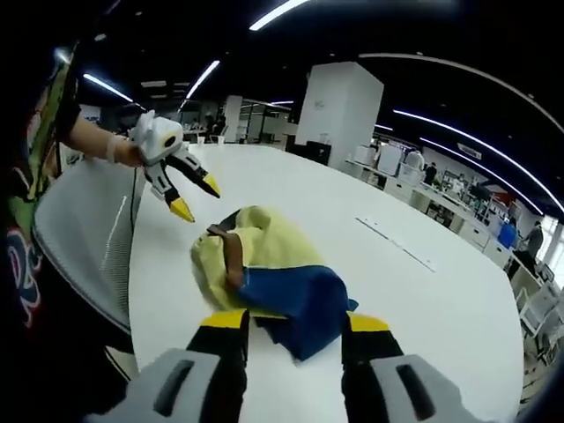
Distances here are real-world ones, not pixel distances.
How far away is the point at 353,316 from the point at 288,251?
135 millimetres

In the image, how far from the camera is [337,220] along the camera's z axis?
19.47 inches

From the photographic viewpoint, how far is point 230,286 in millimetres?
197

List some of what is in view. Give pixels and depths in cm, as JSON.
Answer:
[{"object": "garment", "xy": [264, 264], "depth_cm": 21.5}, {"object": "bare table", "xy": [423, 300], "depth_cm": 26.4}]

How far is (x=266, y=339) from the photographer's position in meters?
0.174

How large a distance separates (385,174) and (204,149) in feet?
6.998

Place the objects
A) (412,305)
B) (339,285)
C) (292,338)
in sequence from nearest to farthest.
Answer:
(292,338), (339,285), (412,305)

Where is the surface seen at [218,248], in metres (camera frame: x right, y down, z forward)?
(-0.092, 0.029, 0.220)

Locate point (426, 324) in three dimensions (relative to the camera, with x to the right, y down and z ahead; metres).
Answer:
(0.217, 0.161, 0.211)

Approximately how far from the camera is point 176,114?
4.257 meters

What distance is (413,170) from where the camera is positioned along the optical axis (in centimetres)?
189.4

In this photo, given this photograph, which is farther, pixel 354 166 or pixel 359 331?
pixel 354 166

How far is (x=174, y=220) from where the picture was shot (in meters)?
0.334

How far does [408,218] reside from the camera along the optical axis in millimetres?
676

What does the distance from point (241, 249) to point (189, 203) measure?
0.283m

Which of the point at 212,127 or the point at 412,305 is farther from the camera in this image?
the point at 212,127

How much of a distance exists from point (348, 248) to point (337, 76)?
127.80 inches

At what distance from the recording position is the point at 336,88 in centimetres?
237.5
